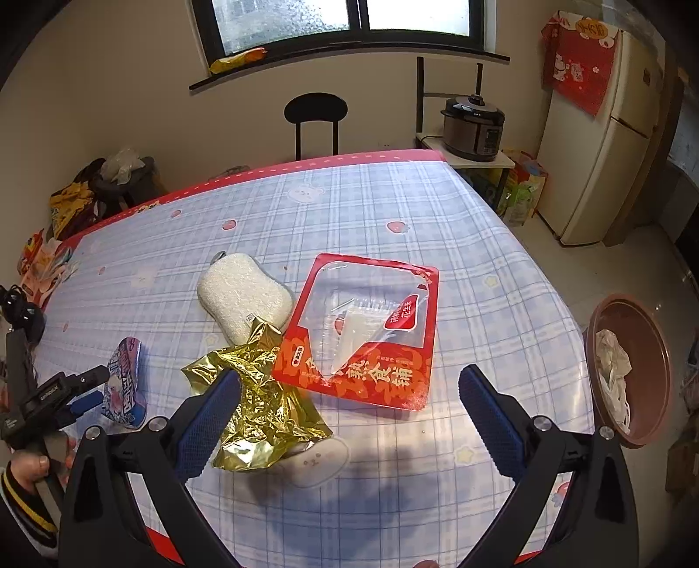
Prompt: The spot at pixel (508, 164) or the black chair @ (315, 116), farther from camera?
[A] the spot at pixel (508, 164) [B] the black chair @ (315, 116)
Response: [A] the spot at pixel (508, 164)

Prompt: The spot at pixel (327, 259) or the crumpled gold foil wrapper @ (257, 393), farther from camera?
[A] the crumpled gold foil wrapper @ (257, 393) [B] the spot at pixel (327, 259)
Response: [B] the spot at pixel (327, 259)

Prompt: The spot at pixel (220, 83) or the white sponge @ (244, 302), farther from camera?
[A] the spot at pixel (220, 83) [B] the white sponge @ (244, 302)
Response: [A] the spot at pixel (220, 83)

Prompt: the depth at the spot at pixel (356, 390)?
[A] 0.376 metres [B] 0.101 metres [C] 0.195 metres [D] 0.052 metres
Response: [C] 0.195 metres

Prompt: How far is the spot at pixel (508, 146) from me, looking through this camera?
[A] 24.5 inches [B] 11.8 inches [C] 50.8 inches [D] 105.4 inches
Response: [C] 50.8 inches

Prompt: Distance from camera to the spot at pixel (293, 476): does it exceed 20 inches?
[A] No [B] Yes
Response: [A] No

